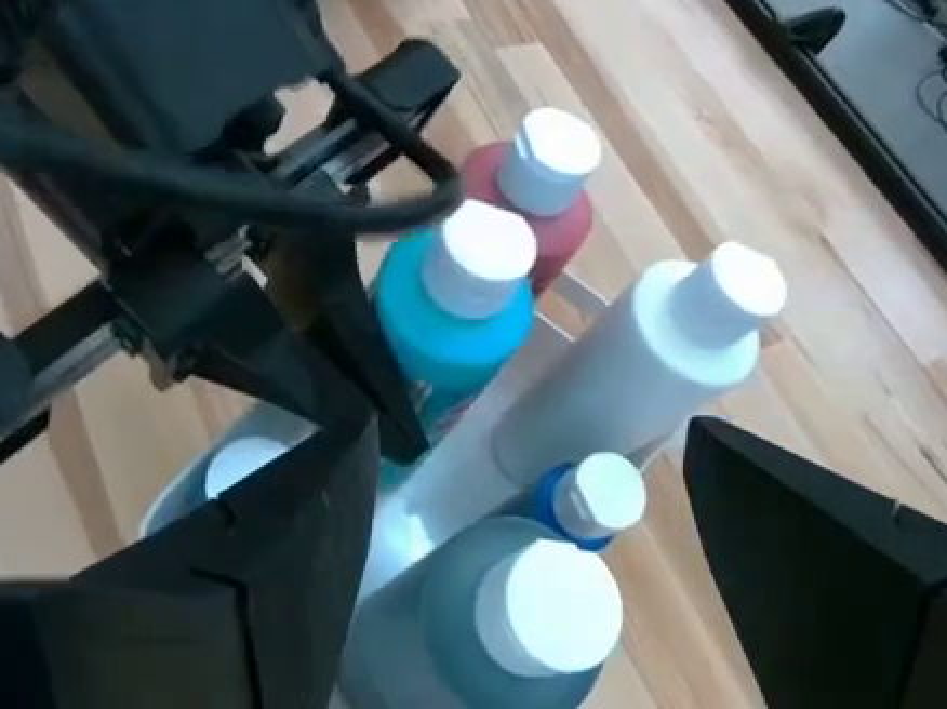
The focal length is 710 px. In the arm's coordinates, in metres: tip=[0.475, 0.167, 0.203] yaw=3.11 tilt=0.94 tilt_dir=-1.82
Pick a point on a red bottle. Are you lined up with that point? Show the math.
Red bottle: at (526, 171)
Spot straight below the gripper: (413, 563)
Offset right in the picture ≈ 0.023 m
Offset up in the picture ≈ 0.112 m
Picture right, in the arm's axes = (cos(yaw), sin(yaw)) = (cos(3.11), sin(3.11)) = (-1.000, 0.032)
Picture up, in the arm's axes = (-sin(yaw), cos(yaw)) = (-0.032, -1.000)
Move = offset right × picture right + offset up × picture up = 0.023 × (-1.000, 0.032) + 0.112 × (-0.032, -1.000) = (-0.027, -0.111) m
Target = tip + move = (0.475, 0.167) + (-0.027, -0.111) = (0.448, 0.056) m
Length of the move = √((-0.027)² + (-0.111)²) = 0.114 m
Lined up (within 0.02 m)? 0.114 ≥ 0.02, so no
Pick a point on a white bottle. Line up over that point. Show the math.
White bottle: at (667, 351)
Spot straight below the gripper: (413, 563)
Offset right in the picture ≈ 0.078 m
Offset up in the picture ≈ 0.069 m
Picture right, in the arm's axes = (cos(yaw), sin(yaw)) = (cos(3.11), sin(3.11)) = (-1.000, 0.032)
Picture up, in the arm's axes = (-sin(yaw), cos(yaw)) = (-0.032, -1.000)
Move = offset right × picture right + offset up × picture up = 0.078 × (-1.000, 0.032) + 0.069 × (-0.032, -1.000) = (-0.080, -0.067) m
Target = tip + move = (0.475, 0.167) + (-0.080, -0.067) = (0.395, 0.100) m
Length of the move = √((-0.080)² + (-0.067)²) = 0.104 m
Lined up before the move (within 0.02 m)? 0.104 ≥ 0.02, so no
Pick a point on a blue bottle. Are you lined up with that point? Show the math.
Blue bottle: at (584, 500)
Spot straight below the gripper: (413, 563)
Offset right in the picture ≈ 0.064 m
Offset up in the picture ≈ 0.031 m
Picture right, in the arm's axes = (cos(yaw), sin(yaw)) = (cos(3.11), sin(3.11)) = (-1.000, 0.032)
Picture up, in the arm's axes = (-sin(yaw), cos(yaw)) = (-0.032, -1.000)
Move = offset right × picture right + offset up × picture up = 0.064 × (-1.000, 0.032) + 0.031 × (-0.032, -1.000) = (-0.065, -0.029) m
Target = tip + move = (0.475, 0.167) + (-0.065, -0.029) = (0.410, 0.138) m
Length of the move = √((-0.065)² + (-0.029)²) = 0.071 m
Lined up (within 0.02 m)? 0.071 ≥ 0.02, so no
